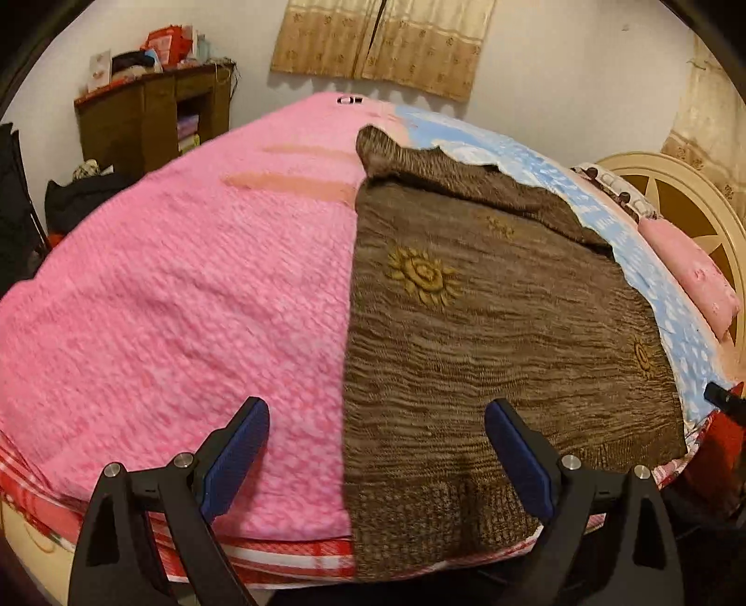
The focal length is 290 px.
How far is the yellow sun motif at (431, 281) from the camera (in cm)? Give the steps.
True span ≈ 5.3 cm
Opposite edges: (389, 254), (456, 298)
Span in the image = √((456 - 389)² + (298 - 254)²) = 80 px
Distance from the camera = focal length × true span / span in the image = 290 × 5.3 / 80 = 19.2 cm
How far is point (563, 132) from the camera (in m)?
1.595
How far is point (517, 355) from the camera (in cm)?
16.1
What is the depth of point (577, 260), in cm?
26.9
